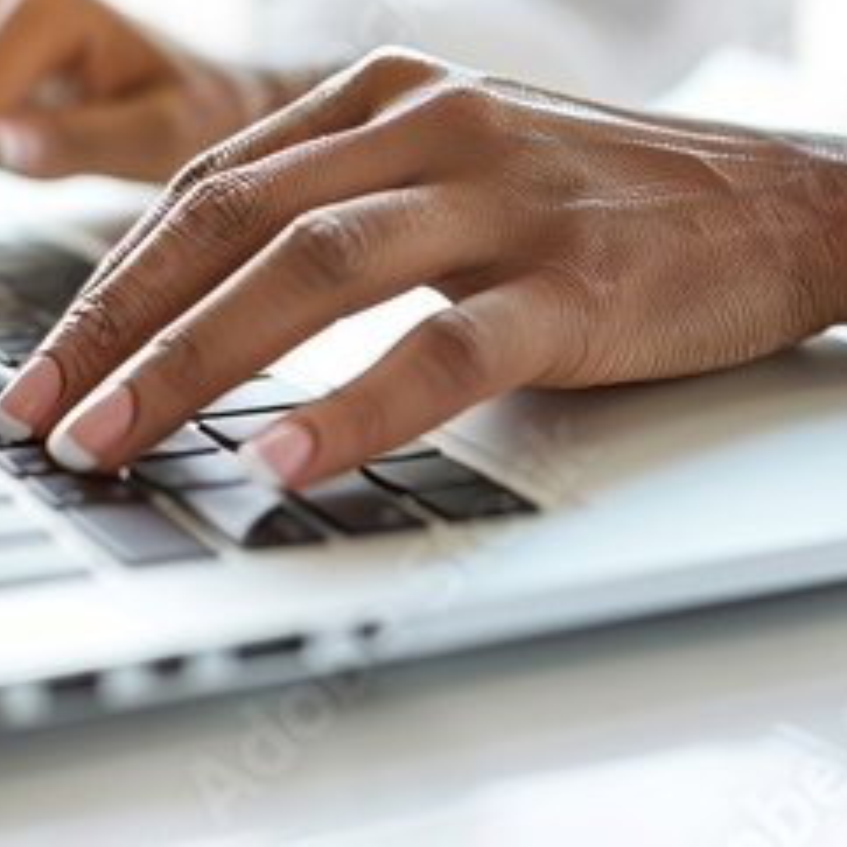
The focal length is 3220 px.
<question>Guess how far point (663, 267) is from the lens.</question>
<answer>23.6 in</answer>
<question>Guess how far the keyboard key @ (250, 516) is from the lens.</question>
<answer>20.7 in</answer>
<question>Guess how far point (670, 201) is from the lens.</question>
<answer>24.2 in</answer>
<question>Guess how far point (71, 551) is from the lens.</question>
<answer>20.1 in</answer>
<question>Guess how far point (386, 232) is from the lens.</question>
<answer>22.8 in</answer>
